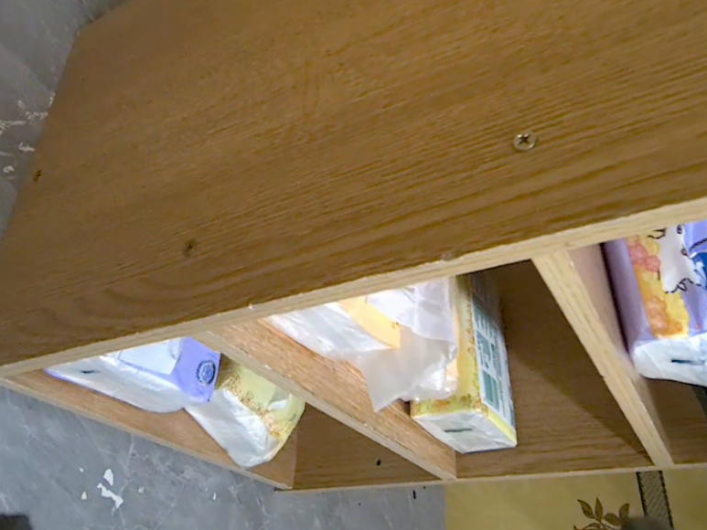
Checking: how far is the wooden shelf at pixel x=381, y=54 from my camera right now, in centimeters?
26.8cm
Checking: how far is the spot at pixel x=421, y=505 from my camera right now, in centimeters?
84.6cm
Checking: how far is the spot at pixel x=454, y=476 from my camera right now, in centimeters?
49.6cm
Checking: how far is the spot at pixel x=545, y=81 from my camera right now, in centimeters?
21.9cm
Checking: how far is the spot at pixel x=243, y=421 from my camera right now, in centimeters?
45.4cm
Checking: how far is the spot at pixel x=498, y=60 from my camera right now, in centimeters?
23.3cm
